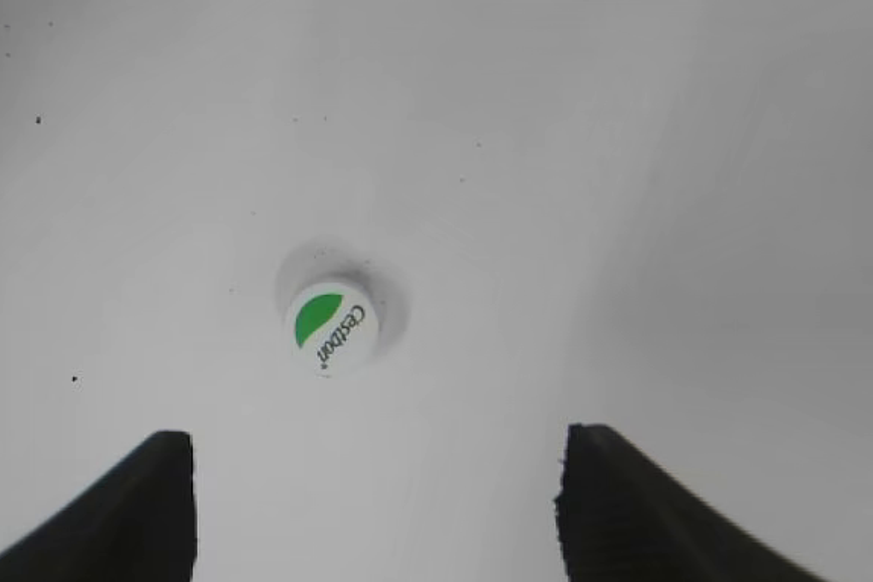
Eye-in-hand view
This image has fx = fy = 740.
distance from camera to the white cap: 23.4 cm.
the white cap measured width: 2.8 cm.
